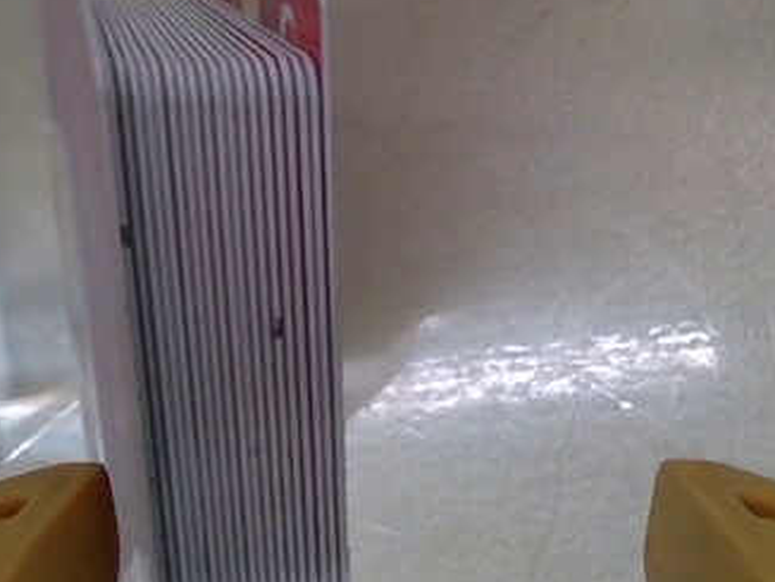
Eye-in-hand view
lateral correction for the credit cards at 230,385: Left
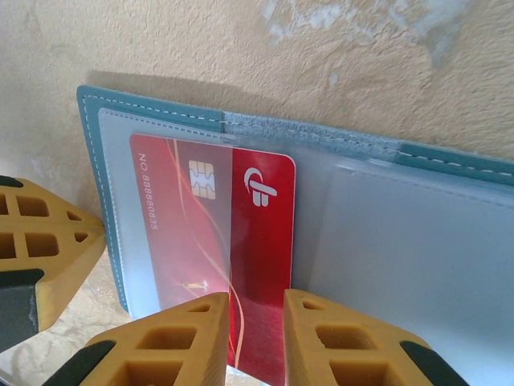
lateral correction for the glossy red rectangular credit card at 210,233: Left
